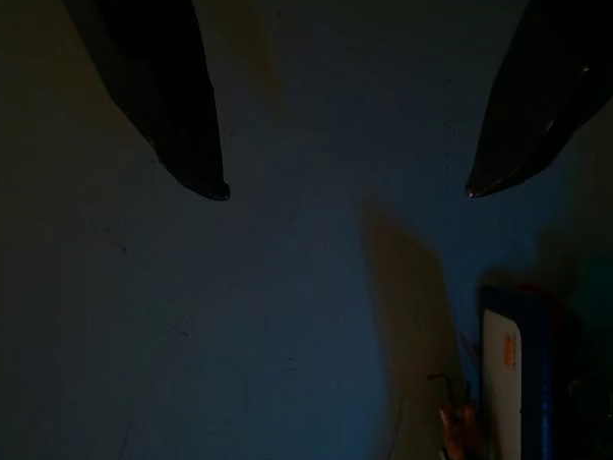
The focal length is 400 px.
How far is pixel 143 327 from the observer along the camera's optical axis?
169 mm

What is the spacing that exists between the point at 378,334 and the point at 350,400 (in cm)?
3.2

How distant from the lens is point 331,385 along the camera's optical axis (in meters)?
0.176

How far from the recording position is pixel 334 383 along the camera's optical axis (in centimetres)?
17.7

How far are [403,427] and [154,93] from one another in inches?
6.62

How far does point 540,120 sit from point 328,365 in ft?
0.439

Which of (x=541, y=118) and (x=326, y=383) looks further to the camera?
(x=326, y=383)

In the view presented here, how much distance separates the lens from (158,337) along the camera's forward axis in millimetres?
169

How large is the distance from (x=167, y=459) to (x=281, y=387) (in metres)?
0.053

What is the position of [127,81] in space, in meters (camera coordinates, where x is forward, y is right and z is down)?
(0.071, -0.031, -0.026)

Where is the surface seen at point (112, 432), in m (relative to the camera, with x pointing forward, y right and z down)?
(0.160, -0.078, 0.081)

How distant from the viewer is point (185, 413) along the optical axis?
0.165 metres

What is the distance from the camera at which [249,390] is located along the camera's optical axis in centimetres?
17.1

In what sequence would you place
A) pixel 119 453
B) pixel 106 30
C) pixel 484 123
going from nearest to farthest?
pixel 106 30
pixel 484 123
pixel 119 453

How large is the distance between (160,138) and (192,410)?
5.00 inches

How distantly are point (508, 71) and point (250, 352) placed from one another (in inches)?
5.55

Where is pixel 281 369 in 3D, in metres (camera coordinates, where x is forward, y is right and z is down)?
(0.175, -0.011, 0.061)

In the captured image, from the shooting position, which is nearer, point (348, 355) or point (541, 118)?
point (541, 118)

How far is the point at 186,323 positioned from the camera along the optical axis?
172mm

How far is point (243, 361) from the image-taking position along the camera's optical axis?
0.173m

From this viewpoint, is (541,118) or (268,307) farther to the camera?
(268,307)

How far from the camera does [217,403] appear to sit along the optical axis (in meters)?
0.168

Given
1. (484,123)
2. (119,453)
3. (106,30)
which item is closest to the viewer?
(106,30)
